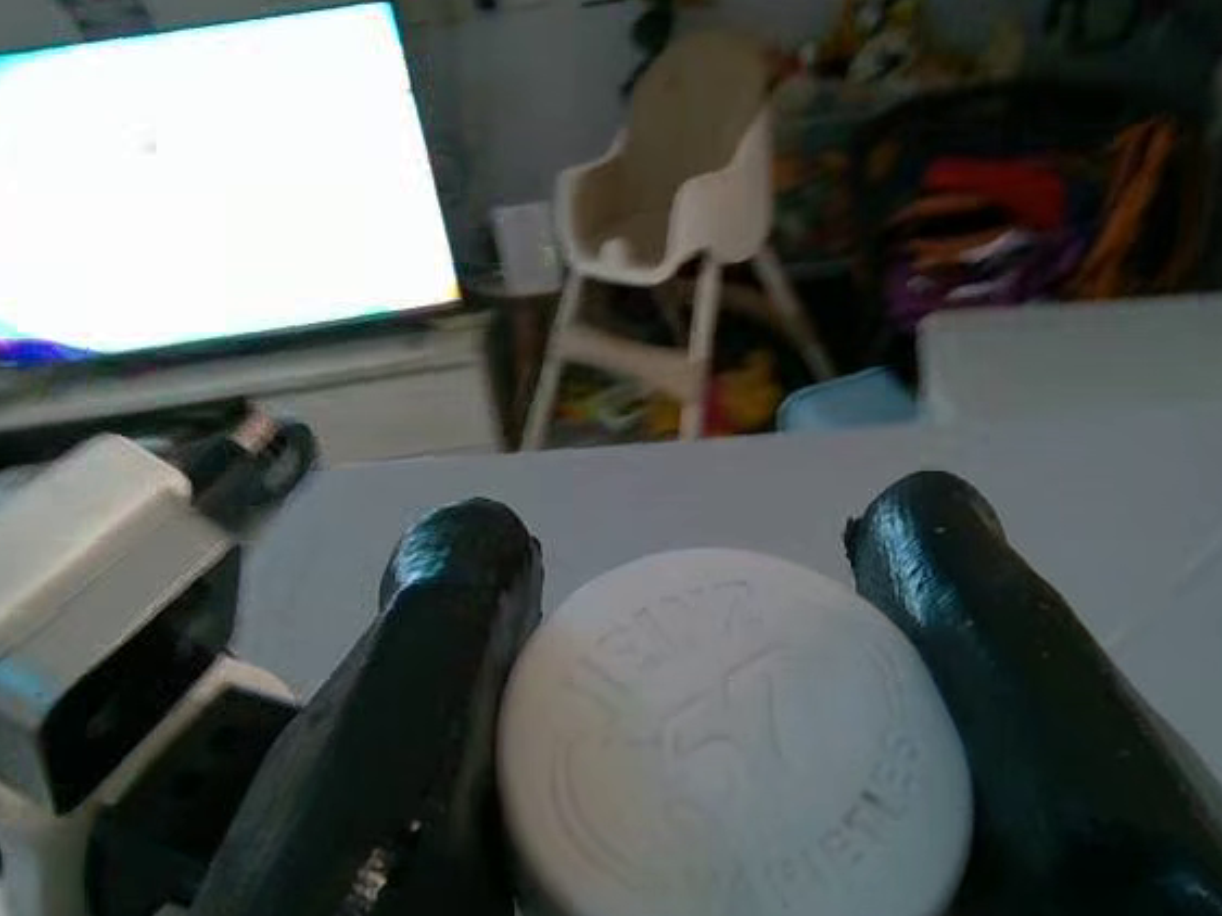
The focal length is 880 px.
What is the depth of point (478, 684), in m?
0.068
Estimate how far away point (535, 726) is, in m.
0.071
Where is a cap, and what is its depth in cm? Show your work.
Pixel: (734, 778)
Edges: (500, 787), (971, 787)
Span in the image = 971 - 500 = 471 px
True span ≈ 3.6 cm
Distance from the camera = focal length * true span / span in the image = 880 * 3.6 / 471 = 6.7 cm
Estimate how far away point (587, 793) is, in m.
0.066
